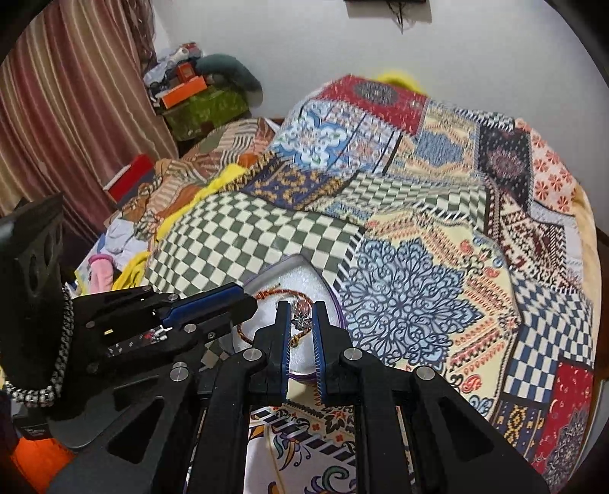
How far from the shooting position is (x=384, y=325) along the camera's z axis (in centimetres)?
17.6

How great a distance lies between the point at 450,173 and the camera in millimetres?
324

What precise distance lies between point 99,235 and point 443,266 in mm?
1849

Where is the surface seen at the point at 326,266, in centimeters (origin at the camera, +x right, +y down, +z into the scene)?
(2.8, 1.3, 21.4)

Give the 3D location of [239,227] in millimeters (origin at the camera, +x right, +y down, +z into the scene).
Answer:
(-64, -27, 257)

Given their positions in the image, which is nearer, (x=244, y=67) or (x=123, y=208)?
(x=123, y=208)

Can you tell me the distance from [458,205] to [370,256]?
0.449 ft

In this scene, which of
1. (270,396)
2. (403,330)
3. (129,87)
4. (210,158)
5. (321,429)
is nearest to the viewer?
(270,396)

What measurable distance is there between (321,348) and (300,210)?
200mm

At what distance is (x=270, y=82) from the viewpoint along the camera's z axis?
1246 millimetres

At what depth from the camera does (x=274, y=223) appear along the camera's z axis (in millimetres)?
254

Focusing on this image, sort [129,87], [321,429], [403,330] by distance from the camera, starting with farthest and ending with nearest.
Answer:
[129,87]
[403,330]
[321,429]

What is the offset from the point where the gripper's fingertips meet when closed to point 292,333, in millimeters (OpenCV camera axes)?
(-4, 23, 36)

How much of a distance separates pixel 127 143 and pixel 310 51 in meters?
1.358

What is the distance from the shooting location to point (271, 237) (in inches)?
9.39

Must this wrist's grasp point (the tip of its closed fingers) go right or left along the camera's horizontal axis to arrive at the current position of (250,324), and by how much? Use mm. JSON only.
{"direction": "left", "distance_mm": 37}

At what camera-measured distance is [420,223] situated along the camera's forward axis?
0.723 ft

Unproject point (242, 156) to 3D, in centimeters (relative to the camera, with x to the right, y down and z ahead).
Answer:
(-20.1, -35.6, 81.3)

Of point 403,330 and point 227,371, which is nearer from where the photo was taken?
point 227,371

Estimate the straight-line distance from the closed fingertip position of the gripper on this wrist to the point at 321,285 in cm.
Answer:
5.2

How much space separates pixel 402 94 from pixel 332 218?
1.544 ft

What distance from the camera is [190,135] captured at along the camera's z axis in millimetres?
1343

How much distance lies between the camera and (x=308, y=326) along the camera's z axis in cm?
16.6

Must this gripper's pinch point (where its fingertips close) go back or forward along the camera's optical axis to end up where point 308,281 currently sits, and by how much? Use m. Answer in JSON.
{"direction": "forward", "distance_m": 0.056}

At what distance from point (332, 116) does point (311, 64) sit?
1.018m

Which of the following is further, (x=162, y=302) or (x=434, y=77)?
(x=434, y=77)

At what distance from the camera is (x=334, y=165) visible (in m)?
0.368
